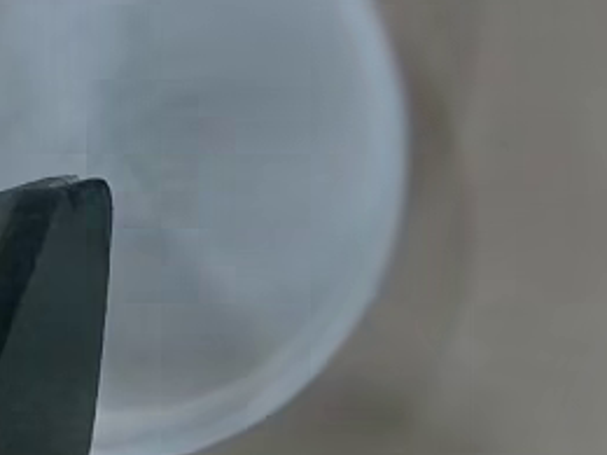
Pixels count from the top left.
At what distance from the camera does the point at (236, 110) appear?
[A] 45.5 centimetres
[B] 21.6 centimetres
[C] 10.3 centimetres
Answer: [C]
Based on this photo, what's the distance between the point at (78, 351) and the point at (215, 87)?
[A] 1.6 centimetres
[B] 7.0 centimetres
[C] 3.4 centimetres
Answer: [C]
Camera-to-point at (486, 169) range?
[A] 10.4 centimetres
[B] 21.2 centimetres
Answer: [A]
Need depth of the point at (215, 87) from the camera.
[A] 5.3 centimetres
[B] 1.5 centimetres
[C] 10.2 centimetres
[D] 2.8 centimetres
Answer: [C]
what depth is the point at (451, 148) at
[A] 6.2 centimetres
[B] 3.7 centimetres
[C] 17.3 centimetres
[D] 10.3 centimetres
Answer: [D]
What's the 3D distance the point at (236, 110) to the point at (486, 169)?
[A] 1.8 centimetres
[B] 2.9 centimetres
[C] 4.9 centimetres
Answer: [B]
I'm checking: the point at (521, 199) further than 6 centimetres from the camera?
[A] No
[B] Yes
Answer: [B]
